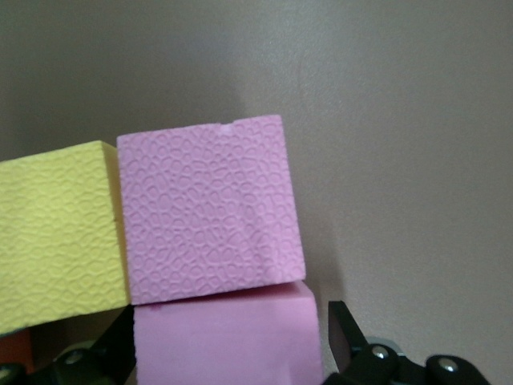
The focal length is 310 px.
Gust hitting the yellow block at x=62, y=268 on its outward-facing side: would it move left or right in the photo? Right.
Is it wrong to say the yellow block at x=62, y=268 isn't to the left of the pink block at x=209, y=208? Yes.
